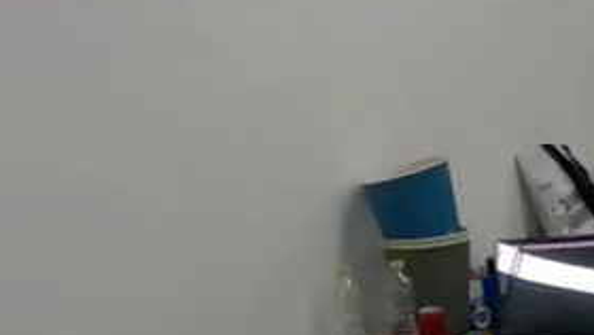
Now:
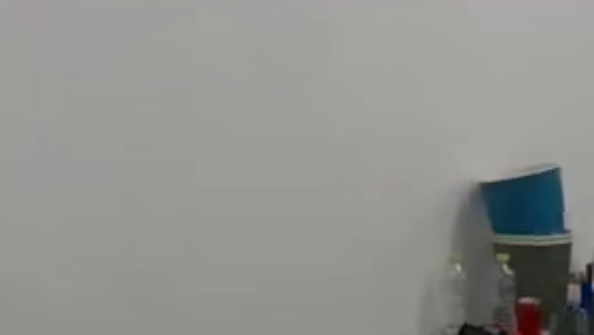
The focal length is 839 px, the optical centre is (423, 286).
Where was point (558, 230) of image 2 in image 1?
[454, 228]
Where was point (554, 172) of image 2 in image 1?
[443, 167]
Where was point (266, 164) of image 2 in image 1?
[114, 196]
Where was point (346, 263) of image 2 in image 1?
[224, 296]
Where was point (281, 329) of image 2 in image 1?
out of view
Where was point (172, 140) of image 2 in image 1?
out of view
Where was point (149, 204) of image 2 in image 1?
out of view
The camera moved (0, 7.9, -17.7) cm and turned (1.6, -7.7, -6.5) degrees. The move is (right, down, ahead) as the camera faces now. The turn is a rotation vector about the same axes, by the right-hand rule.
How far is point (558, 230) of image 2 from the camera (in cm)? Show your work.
Match in image 1: (454, 228)
Lens distortion: small
Without the rotation = (454, 228) rotated by (-1.6, 7.7, 6.5) degrees = (573, 261)
Parallax in y = 261 - 230 = 31 px
Pixels from centre = 261 - 286 = -25 px
Depth = (focal length * move down - pixels from centre * move ahead) / parallax = (839 * 7.9 - (-25) * (-17.7)) / 31 = (6628.1 - 442.5) / 31 = 6185.6 / 31 = 199.5 cm
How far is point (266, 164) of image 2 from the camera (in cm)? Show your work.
Match in image 1: (114, 196)
Lens distortion: small
Without the rotation = (114, 196) rotated by (-1.6, 7.7, 6.5) degrees = (247, 196)
Parallax in y = 196 - 164 = 32 px
Pixels from centre = 196 - 286 = -90 px
Depth = (focal length * move down - pixels from centre * move ahead) / parallax = (839 * 7.9 - (-90) * (-17.7)) / 32 = (6628.1 - 1593) / 32 = 5035.1 / 32 = 157.3 cm
